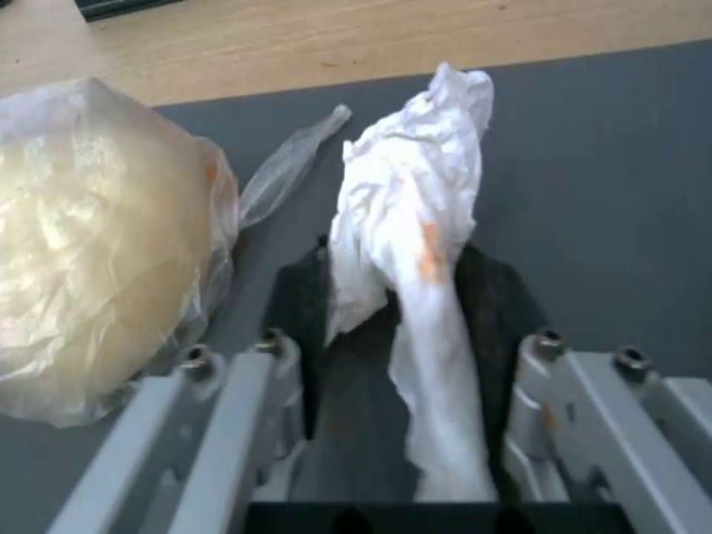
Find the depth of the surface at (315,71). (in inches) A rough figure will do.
8 in
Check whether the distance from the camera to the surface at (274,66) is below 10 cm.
no
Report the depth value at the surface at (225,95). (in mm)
213 mm
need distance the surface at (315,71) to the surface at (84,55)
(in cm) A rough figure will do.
21 cm
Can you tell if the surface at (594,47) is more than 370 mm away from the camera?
no
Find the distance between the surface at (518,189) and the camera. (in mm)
141 mm
